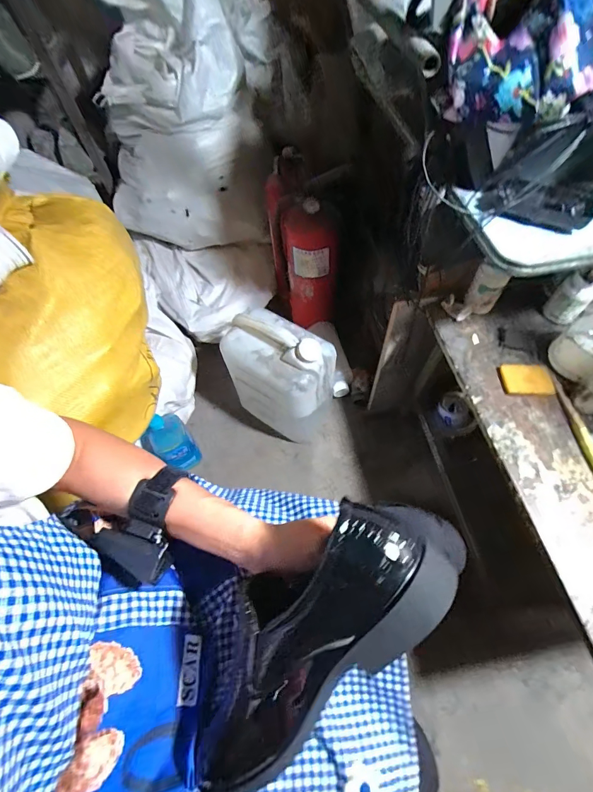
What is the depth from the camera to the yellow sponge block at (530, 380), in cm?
54.5
